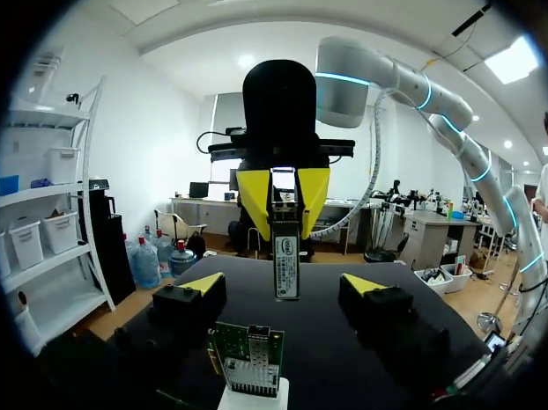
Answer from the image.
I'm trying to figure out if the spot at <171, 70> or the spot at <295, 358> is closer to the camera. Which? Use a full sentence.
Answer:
Of the spot at <171, 70> and the spot at <295, 358>, the shallower in depth is the spot at <295, 358>.
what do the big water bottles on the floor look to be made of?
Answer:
They look like clear bluish plastic.
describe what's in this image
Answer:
A gripper with yellow fingers holds a slim metal module above a dark table with a green circuit board on it, with a white robot arm and a cluttered lab behind.
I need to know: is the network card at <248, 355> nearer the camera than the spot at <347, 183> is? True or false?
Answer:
true
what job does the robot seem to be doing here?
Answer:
It seems to be lining up a metal module to plug into a port on the green circuit board.
